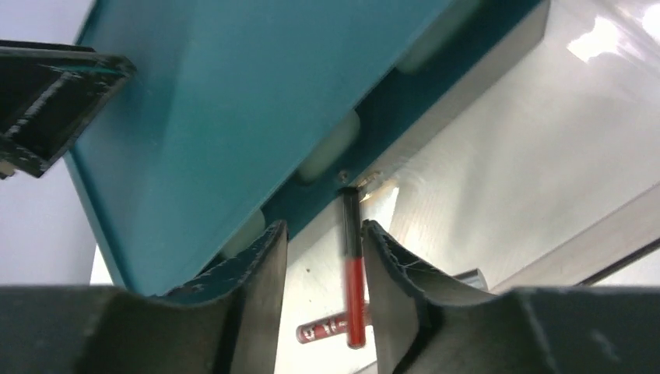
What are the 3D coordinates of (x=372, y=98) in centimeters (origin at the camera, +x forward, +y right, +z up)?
(22.2, 2.9, 5.9)

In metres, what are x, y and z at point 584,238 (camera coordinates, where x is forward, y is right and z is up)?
(0.239, 0.183, -0.036)

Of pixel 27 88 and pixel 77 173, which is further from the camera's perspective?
pixel 77 173

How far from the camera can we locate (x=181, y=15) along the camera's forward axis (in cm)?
21.0

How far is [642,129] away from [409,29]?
0.201 metres

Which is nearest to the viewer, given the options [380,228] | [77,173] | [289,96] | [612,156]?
[380,228]

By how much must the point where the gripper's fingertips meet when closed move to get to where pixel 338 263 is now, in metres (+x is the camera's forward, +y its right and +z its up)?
(0.187, 0.011, -0.059)

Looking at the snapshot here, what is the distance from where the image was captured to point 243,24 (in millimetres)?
181

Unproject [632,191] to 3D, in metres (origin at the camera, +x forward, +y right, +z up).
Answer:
(0.226, 0.206, -0.002)

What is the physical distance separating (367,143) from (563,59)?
0.161 meters

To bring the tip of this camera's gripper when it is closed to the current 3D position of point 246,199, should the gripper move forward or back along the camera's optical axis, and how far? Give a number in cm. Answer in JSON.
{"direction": "forward", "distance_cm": 3.0}

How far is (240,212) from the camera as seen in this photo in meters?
0.182

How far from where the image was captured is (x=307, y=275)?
35.5cm

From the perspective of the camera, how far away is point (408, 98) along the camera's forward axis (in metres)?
0.210

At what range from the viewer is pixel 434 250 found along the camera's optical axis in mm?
290

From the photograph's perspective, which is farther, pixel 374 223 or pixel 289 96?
pixel 289 96

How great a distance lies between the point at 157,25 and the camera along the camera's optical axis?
222 millimetres

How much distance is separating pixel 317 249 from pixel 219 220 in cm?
17.2

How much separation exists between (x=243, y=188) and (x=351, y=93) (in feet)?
0.252

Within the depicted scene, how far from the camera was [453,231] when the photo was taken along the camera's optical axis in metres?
0.283

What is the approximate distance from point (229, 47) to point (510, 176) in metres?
0.222

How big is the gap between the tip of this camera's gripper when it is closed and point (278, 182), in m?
0.036

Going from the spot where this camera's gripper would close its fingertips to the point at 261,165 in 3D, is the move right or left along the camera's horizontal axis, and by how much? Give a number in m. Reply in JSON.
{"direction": "left", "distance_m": 0.033}

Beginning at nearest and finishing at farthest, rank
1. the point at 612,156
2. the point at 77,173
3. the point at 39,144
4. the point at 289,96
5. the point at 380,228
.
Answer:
the point at 380,228, the point at 289,96, the point at 39,144, the point at 612,156, the point at 77,173

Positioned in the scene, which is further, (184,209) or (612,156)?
(612,156)

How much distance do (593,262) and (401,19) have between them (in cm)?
22.3

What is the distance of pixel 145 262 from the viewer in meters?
0.227
